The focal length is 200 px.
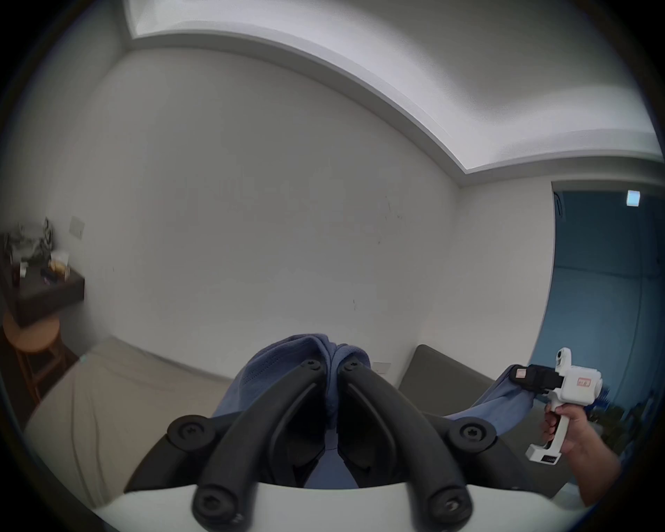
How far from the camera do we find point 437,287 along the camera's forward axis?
1.376 meters

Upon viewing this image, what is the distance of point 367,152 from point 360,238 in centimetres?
53.7

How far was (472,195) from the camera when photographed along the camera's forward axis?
1.301 m

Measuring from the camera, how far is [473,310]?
106.7 centimetres

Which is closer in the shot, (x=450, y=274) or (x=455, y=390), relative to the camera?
(x=455, y=390)

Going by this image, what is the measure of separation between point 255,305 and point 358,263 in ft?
1.939

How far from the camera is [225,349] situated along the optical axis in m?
0.871

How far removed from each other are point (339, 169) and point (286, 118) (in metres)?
0.424

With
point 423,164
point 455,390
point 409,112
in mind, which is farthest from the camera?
point 423,164

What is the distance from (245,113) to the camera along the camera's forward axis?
78.2 cm

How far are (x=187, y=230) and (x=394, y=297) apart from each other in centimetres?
123.0

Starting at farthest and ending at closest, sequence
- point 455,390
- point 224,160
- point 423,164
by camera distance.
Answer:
point 423,164
point 455,390
point 224,160

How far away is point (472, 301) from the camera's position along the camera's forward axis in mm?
1091

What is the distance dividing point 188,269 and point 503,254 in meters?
1.804

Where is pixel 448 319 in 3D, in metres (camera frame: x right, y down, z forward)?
(0.818, 0.374, 1.208)

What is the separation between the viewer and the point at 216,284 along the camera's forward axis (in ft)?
2.751

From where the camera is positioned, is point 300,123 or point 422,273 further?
point 422,273

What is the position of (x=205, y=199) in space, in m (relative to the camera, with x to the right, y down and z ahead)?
(-0.602, -0.315, 0.778)

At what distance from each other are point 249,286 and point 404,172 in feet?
3.862

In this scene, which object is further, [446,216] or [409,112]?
[446,216]

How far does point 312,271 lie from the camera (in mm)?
1010

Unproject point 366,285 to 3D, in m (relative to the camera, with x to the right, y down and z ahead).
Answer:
(0.196, 0.111, 1.134)

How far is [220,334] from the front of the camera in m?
0.858
